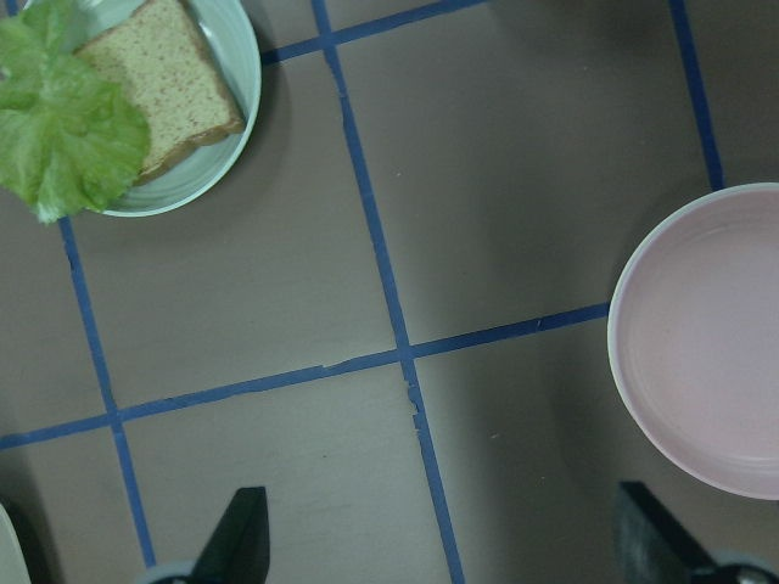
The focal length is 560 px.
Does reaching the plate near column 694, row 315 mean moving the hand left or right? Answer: right
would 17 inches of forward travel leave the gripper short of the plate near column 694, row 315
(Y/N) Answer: N
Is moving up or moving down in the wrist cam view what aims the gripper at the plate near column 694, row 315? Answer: up
